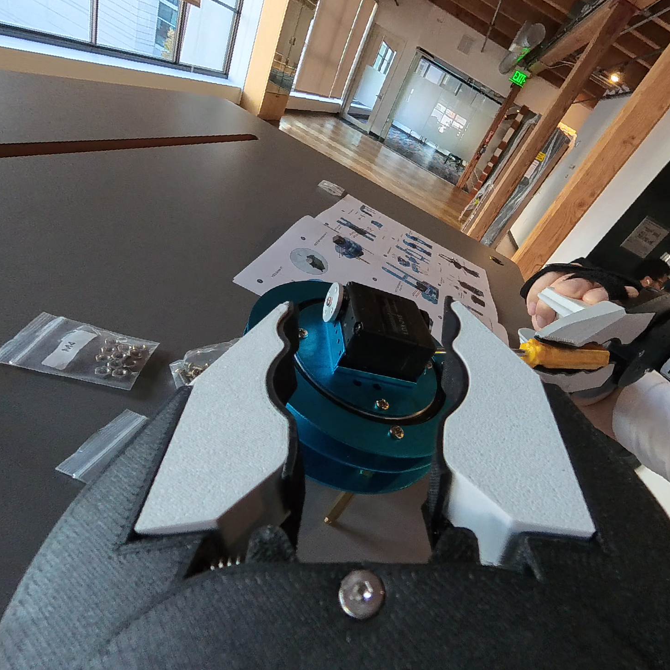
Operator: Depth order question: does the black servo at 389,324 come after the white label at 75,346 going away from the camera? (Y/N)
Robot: N
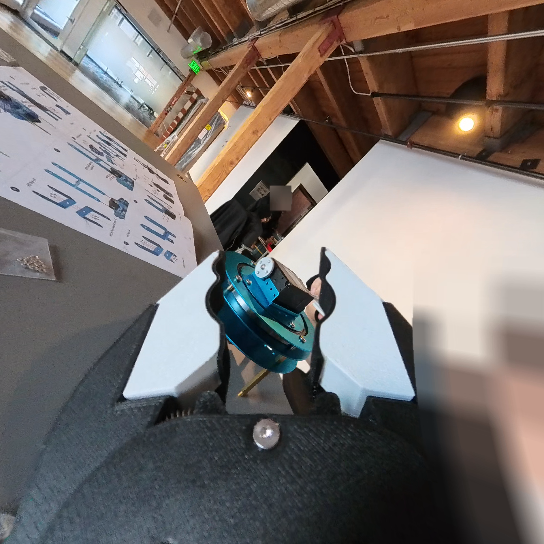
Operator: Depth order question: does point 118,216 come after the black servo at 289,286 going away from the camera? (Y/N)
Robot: Y
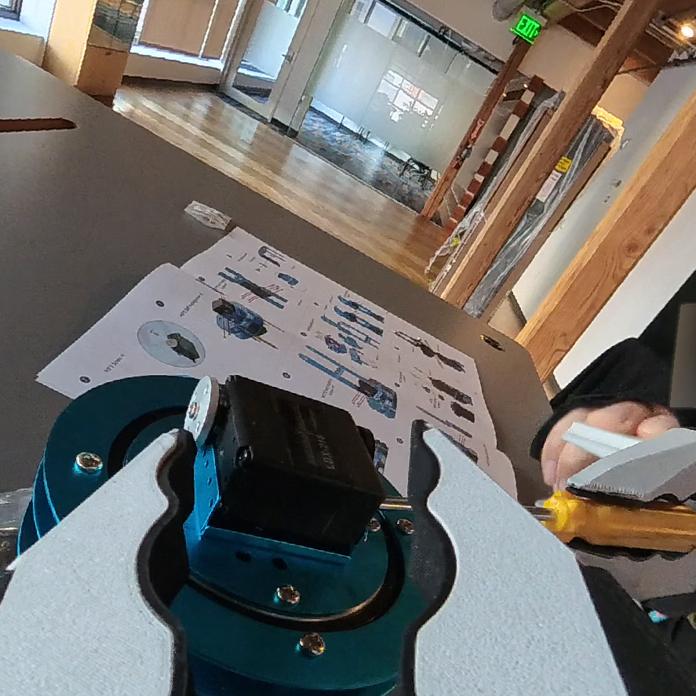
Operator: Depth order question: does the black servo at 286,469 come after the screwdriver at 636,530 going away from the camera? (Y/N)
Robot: N
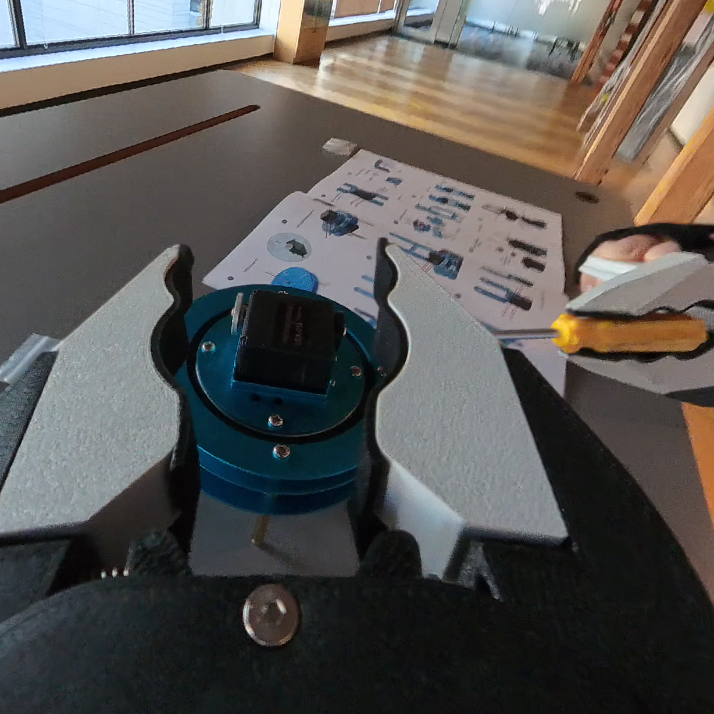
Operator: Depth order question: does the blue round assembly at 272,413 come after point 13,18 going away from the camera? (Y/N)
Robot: N
